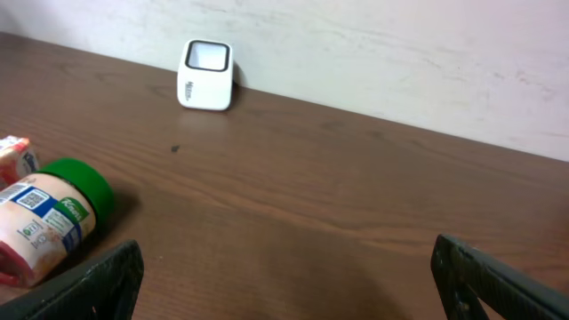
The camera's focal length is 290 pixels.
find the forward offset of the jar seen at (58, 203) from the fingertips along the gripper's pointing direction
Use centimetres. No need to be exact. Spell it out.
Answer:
eleven centimetres
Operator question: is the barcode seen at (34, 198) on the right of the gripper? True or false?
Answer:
false
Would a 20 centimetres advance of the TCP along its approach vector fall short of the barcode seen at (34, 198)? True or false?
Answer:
false
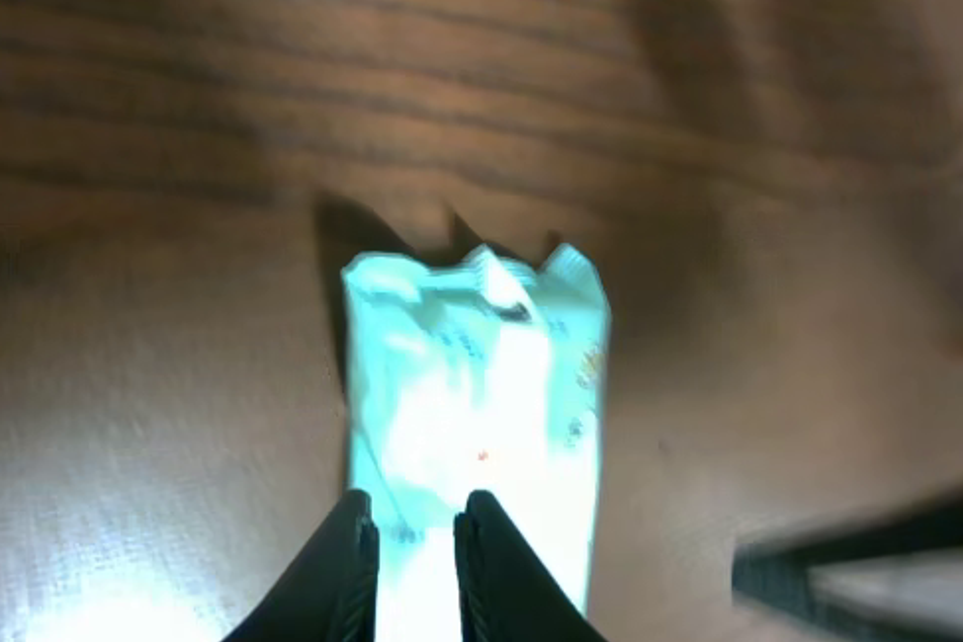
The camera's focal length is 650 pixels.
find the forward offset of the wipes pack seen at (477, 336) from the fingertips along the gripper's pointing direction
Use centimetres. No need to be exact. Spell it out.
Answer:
six centimetres
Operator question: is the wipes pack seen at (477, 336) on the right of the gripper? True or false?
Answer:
true
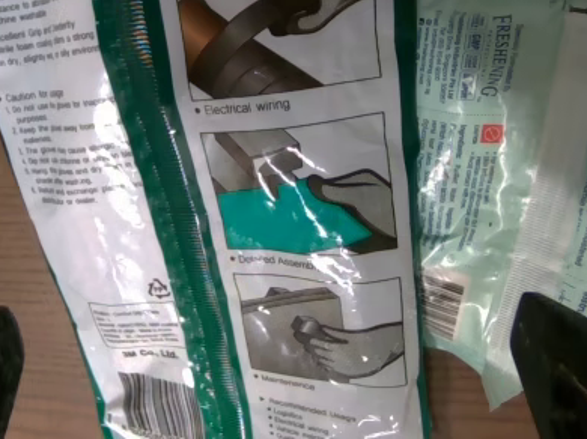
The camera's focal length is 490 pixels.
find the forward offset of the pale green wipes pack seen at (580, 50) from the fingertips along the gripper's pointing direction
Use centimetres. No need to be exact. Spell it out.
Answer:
four centimetres
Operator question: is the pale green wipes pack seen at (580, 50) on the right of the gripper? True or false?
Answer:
true
